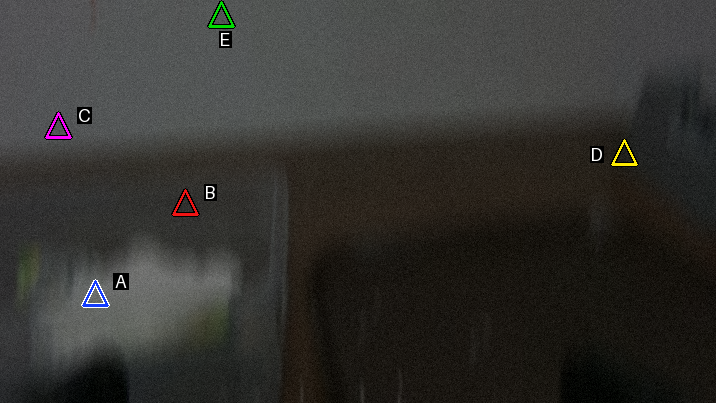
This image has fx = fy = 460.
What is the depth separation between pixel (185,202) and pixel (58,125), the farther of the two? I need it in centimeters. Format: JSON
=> {"result_cm": 24.5}
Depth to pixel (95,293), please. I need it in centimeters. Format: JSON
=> {"result_cm": 29.6}
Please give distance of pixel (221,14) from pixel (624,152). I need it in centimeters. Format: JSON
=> {"result_cm": 48.3}
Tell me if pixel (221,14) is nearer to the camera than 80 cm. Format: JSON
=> {"result": true}
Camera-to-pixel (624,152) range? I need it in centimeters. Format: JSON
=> {"result_cm": 52.3}
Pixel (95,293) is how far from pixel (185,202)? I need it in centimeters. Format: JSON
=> {"result_cm": 8.2}
